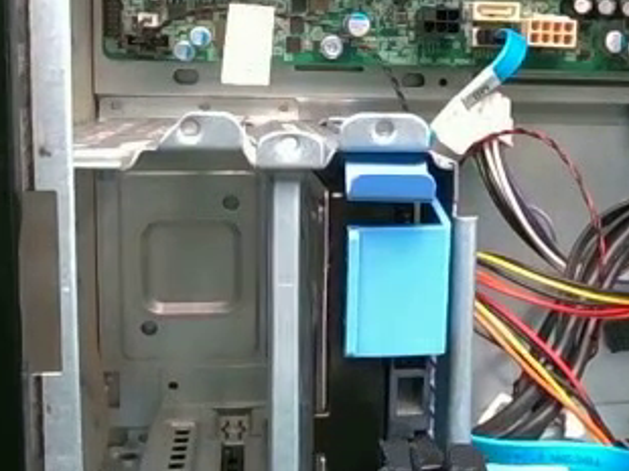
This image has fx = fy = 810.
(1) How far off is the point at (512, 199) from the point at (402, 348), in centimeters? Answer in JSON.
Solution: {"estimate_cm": 13.8}
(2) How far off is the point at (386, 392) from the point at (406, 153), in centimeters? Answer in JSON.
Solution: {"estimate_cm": 5.1}
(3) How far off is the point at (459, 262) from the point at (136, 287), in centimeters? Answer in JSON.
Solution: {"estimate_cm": 17.5}
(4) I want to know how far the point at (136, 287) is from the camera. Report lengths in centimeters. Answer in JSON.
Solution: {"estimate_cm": 31.2}
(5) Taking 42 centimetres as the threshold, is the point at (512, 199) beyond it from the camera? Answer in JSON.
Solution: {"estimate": false}
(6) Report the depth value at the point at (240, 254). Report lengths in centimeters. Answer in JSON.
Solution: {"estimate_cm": 31.3}
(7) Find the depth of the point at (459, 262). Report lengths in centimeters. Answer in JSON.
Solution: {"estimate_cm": 16.7}
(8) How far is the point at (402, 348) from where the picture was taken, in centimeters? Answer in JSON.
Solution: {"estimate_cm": 16.1}
